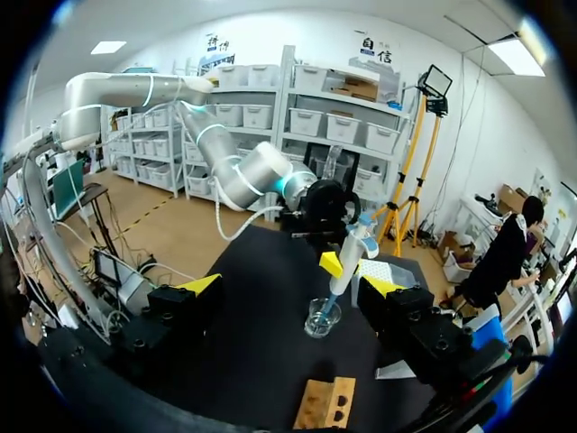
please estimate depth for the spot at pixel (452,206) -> approx. 188 centimeters
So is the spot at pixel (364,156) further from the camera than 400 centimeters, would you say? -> no
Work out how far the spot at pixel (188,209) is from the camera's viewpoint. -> approx. 204 centimeters
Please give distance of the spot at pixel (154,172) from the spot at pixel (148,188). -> approx. 47 centimeters
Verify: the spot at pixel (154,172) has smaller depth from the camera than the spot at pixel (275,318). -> no
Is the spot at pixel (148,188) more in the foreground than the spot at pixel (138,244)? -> no
